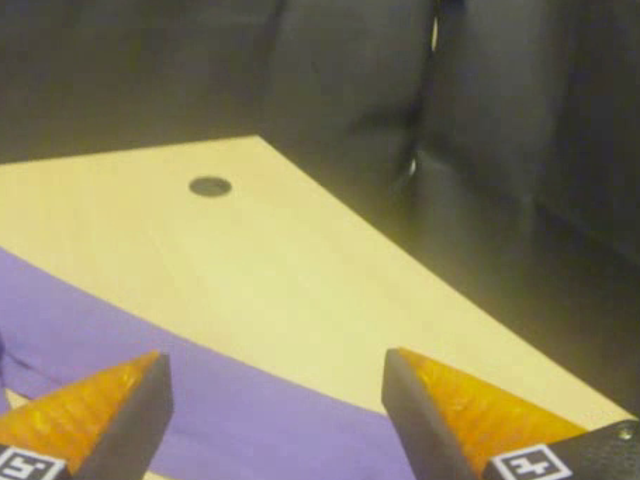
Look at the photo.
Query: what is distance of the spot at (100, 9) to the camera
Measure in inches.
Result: 18.1 inches
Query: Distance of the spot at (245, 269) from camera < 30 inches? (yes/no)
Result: yes
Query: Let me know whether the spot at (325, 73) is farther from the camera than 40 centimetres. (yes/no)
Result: yes
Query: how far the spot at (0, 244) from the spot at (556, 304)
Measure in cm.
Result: 74.7 centimetres
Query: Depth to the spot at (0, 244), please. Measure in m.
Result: 0.357 metres
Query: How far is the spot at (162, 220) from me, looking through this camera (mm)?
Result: 445 millimetres
